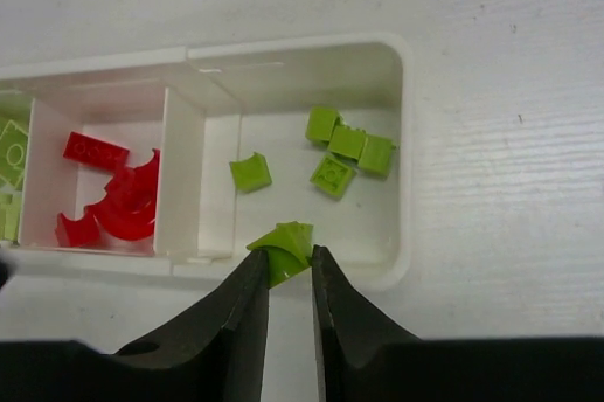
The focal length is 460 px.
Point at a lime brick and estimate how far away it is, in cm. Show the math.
Location: (284, 238)
Edge pixels: (273, 228), (301, 271)
Apparent size = √((301 − 273)² + (271 − 228)²) = 51 px
Real size ≈ 1.6 cm
Distance = focal length × real size ÷ apparent size = 460 × 1.6 ÷ 51 = 14.4 cm
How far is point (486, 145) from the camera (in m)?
0.218
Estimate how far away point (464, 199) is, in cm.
21.8
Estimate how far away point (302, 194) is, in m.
0.239
